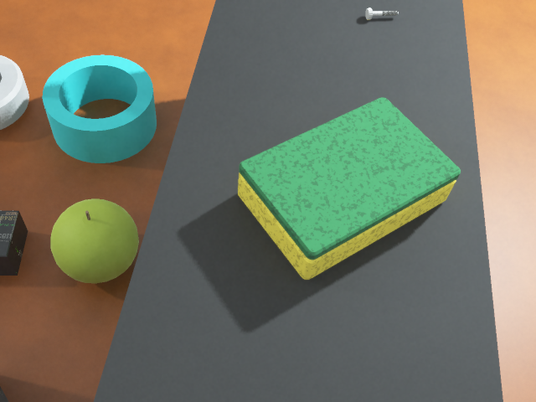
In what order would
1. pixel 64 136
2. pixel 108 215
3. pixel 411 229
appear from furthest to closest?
pixel 64 136 > pixel 108 215 > pixel 411 229

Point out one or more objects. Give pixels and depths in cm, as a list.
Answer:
- bolt [372, 13]: 39.3 cm

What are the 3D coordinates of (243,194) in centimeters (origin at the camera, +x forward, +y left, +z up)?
(29.6, 1.2, 0.3)

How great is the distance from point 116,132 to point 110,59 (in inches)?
3.81

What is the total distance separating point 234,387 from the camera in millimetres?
247

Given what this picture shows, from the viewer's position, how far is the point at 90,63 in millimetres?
618

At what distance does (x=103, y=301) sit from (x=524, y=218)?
16.38 inches

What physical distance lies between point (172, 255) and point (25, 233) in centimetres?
31.5

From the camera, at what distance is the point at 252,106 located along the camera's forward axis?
343 mm

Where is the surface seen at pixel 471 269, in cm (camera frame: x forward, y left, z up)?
(29.0, -9.8, -3.3)

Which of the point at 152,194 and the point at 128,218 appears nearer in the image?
the point at 128,218

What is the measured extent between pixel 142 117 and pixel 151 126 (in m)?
0.028

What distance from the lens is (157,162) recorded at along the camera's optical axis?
60.9 centimetres

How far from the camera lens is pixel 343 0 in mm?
408

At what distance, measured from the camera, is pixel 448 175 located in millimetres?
291

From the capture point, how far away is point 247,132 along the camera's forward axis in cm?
33.1

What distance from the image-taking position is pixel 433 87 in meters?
0.364

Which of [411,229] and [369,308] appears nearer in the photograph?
[369,308]
